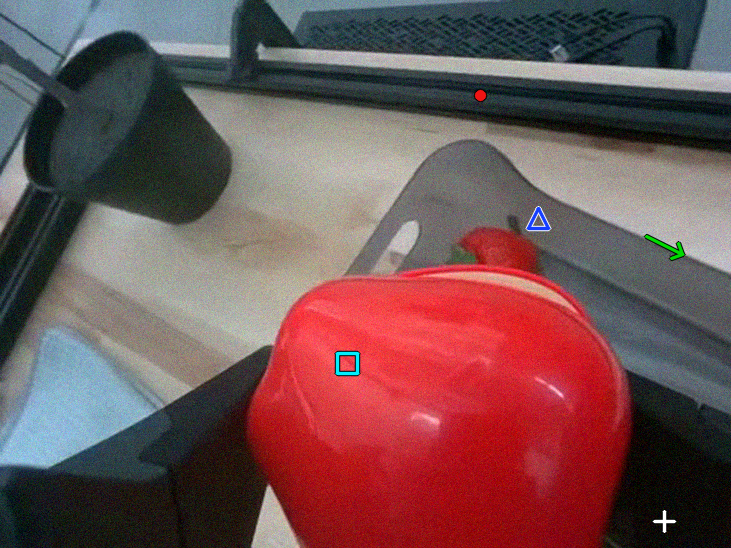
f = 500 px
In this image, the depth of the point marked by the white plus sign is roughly 7 cm.
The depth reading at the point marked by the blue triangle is 26 cm.
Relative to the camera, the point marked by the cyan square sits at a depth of 7 cm.
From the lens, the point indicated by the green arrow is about 24 cm away.
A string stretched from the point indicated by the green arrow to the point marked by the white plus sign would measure 21 cm.
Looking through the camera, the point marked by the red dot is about 30 cm away.
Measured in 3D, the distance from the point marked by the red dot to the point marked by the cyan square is 27 cm.
